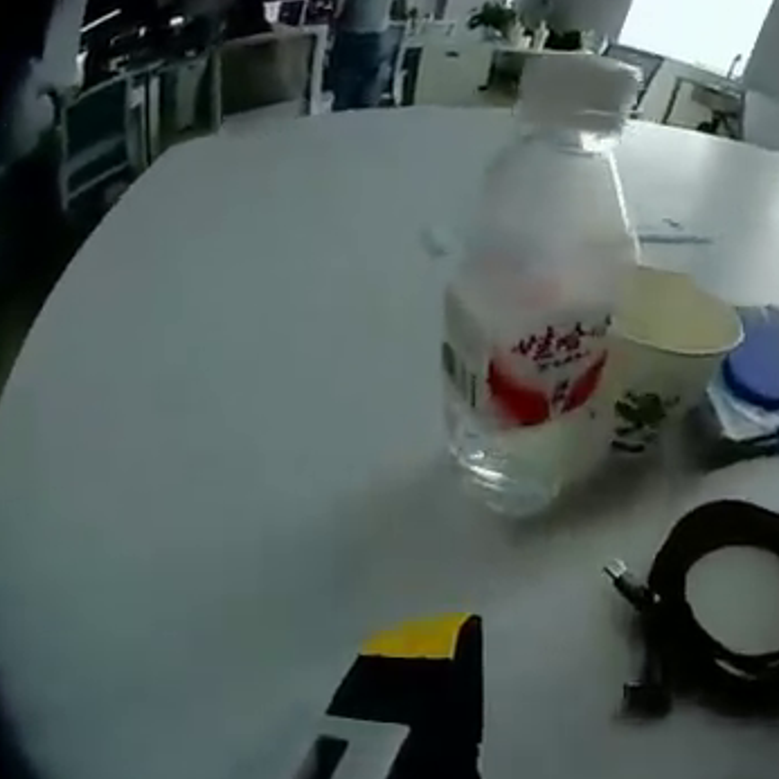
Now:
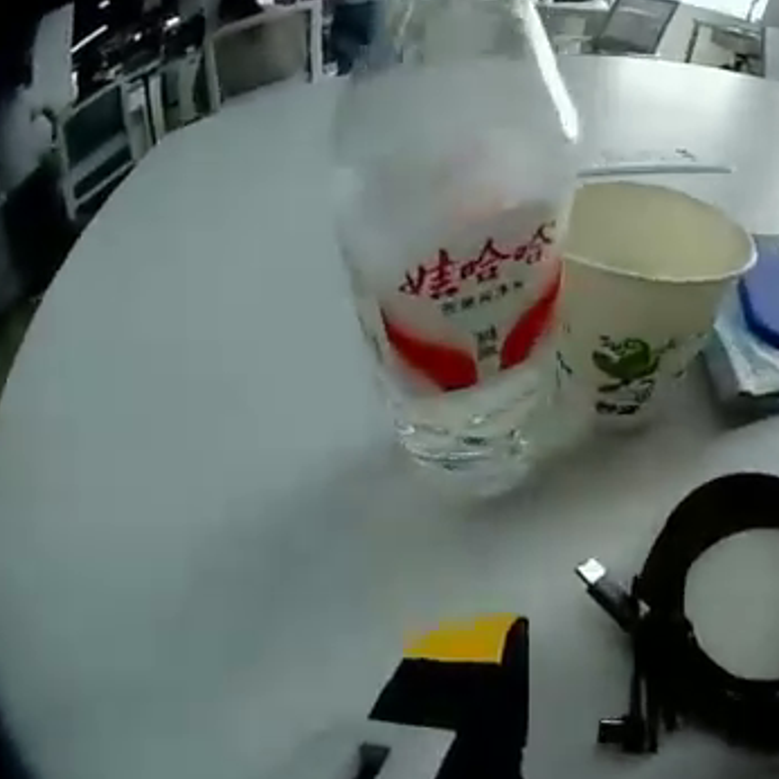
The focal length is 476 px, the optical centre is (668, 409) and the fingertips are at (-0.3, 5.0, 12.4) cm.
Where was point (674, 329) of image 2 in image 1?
[680, 388]
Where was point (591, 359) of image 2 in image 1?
[613, 407]
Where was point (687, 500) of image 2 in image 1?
[686, 519]
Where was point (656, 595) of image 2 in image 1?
[663, 589]
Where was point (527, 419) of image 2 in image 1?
[565, 452]
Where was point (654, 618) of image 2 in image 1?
[663, 604]
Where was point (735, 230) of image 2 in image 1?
[727, 311]
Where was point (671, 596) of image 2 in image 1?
[675, 590]
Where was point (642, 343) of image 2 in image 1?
[655, 397]
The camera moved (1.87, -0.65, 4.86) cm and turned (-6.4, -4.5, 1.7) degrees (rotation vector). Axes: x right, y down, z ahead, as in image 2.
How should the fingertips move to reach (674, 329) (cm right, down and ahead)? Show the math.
In image 1: (680, 388)
Lens distortion: small
Without the rotation = (680, 388) rotated by (6.4, 4.5, -1.7) degrees = (717, 333)
Disparity in x = 717 − 674 = 43 px
Pixels from centre = 717 − 668 = 49 px
Depth = (focal length × move right − pixels from centre × move ahead) ÷ disparity = (476 × 1.87 − 49 × 4.86) ÷ 43 = (890.12 − 238.14) ÷ 43 = 651.98 ÷ 43 = 15.2 cm
Right of the camera = (x − centre x) × depth ÷ focal length = (674 − 668) × 15.2 ÷ 476 = 0.2 cm
Down from the camera = (y − centre y) × depth ÷ focal length = (329 − 409) × 15.2 ÷ 476 = -2.6 cm
From the fingertips = (right, down, depth) − fingertips = (0.2, -2.6, 15.2) − (-0.3, 5.0, 12.4) = (0.5, -7.6, 2.8) cm
Is that point where the fingertips would close? no
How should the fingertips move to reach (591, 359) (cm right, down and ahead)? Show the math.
In image 1: (613, 407)
Lens distortion: small
Without the rotation = (613, 407) rotated by (6.4, 4.5, -1.7) degrees = (650, 355)
Disparity in x = 650 − 591 = 59 px
Pixels from centre = 650 − 668 = -18 px
Depth = (focal length × move right − pixels from centre × move ahead) ÷ disparity = (476 × 1.87 − (-18) × 4.86) ÷ 59 = (890.12 − (-87.48)) ÷ 59 = 977.6 ÷ 59 = 16.6 cm
Right of the camera = (x − centre x) × depth ÷ focal length = (591 − 668) × 16.6 ÷ 476 = -2.7 cm
Down from the camera = (y − centre y) × depth ÷ focal length = (359 − 409) × 16.6 ÷ 476 = -1.7 cm
From the fingertips = (right, down, depth) − fingertips = (-2.7, -1.7, 16.6) − (-0.3, 5.0, 12.4) = (-2.4, -6.7, 4.2) cm
Is that point where the fingertips would close? no
